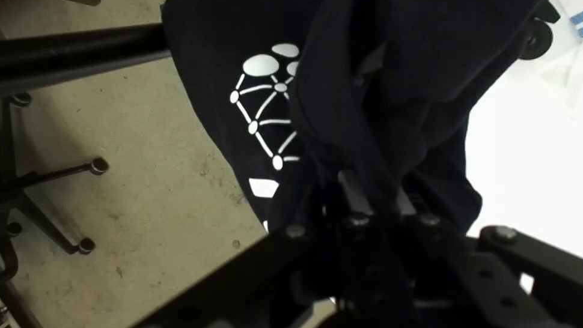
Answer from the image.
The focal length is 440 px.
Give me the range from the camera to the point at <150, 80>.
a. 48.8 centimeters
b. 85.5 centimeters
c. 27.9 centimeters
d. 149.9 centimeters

d. 149.9 centimeters

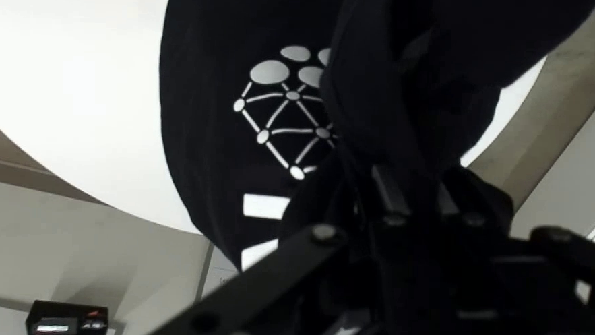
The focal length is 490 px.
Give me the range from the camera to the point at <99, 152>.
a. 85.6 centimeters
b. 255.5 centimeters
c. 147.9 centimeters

a. 85.6 centimeters

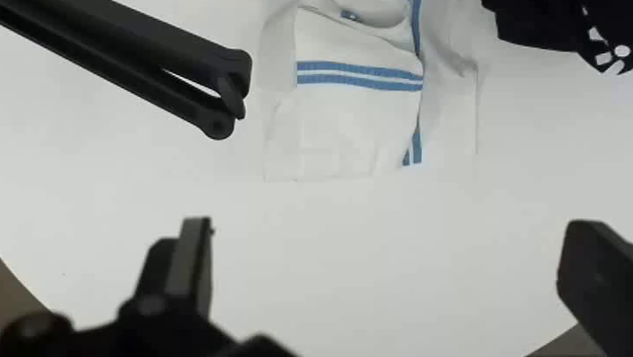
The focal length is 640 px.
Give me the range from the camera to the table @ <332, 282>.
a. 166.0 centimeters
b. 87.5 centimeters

b. 87.5 centimeters

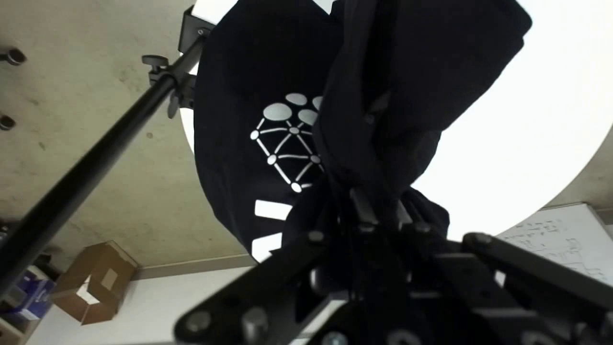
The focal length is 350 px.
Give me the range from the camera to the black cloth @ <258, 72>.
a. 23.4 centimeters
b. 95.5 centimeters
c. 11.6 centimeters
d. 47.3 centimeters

a. 23.4 centimeters

